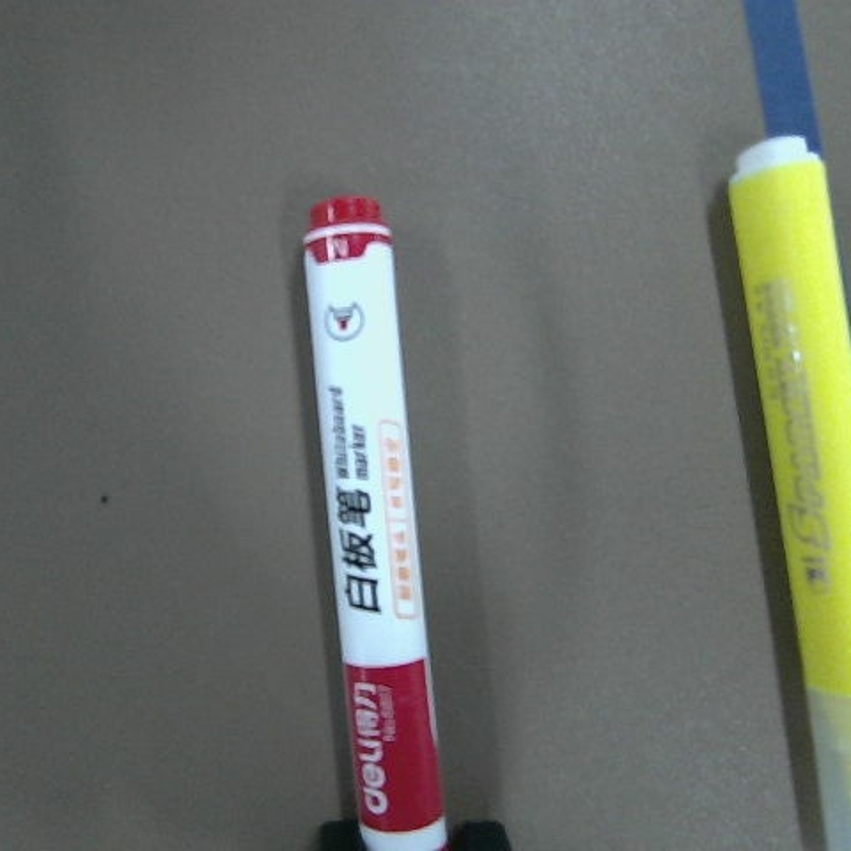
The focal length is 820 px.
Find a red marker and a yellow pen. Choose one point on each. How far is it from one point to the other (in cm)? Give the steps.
Red marker: pixel (371, 566), depth ≈ 13.6 cm
Yellow pen: pixel (821, 534), depth ≈ 14.1 cm
Offset across the image ≈ 7.7 cm
Depth offset = 14.1 - 13.6 = 0.5 cm
Total distance = sqrt(offset across the image^2 + depth offset^2) = sqrt(7.7^2 + 0.5^2) = 7.7 cm
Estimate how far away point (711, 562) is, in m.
0.15
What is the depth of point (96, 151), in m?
0.15
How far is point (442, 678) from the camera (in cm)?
15.1
